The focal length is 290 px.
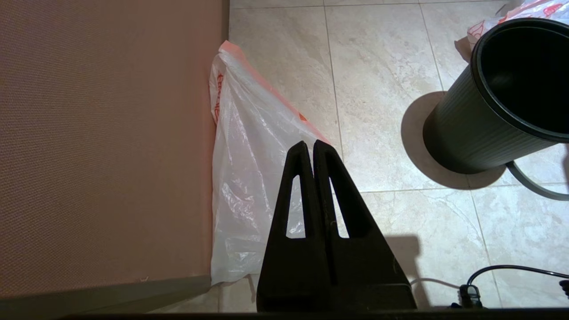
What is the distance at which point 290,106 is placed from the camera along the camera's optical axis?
0.63m

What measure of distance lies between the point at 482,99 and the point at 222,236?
49.7 centimetres

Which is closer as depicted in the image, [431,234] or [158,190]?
[158,190]

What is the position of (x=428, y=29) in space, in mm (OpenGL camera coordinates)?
(437, 401, -871)

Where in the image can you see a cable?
[510, 266]

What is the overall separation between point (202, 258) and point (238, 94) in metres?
0.28

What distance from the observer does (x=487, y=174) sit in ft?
2.38

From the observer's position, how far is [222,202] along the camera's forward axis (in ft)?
1.62

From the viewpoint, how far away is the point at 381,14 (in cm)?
90.6

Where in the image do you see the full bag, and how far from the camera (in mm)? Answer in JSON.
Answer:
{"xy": [249, 160], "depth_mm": 522}

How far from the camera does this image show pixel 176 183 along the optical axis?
36.9 cm

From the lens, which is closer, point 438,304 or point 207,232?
point 207,232

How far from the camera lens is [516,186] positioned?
2.339 ft

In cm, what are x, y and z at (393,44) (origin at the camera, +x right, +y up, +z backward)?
(32.6, 35.1, -85.9)

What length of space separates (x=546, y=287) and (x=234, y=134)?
0.75 m

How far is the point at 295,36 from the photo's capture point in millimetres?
863

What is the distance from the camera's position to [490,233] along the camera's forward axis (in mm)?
678

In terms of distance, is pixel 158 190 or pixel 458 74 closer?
pixel 158 190

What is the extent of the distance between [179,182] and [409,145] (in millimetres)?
596
